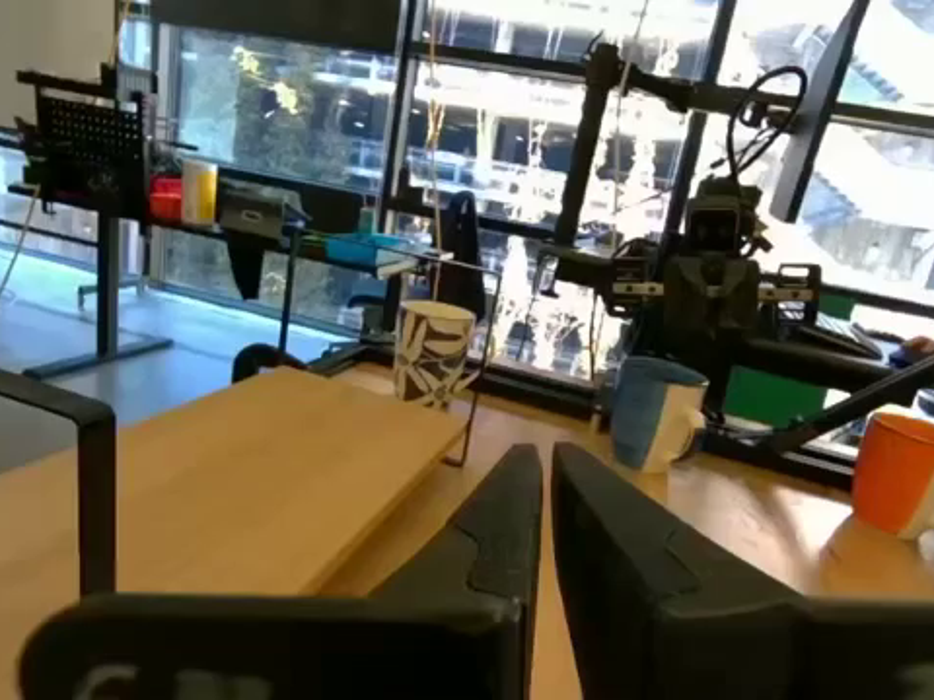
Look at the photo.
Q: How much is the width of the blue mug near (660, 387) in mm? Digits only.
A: 87
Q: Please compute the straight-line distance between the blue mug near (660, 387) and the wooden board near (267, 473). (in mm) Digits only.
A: 371
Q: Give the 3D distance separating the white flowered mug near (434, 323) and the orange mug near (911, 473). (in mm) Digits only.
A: 480
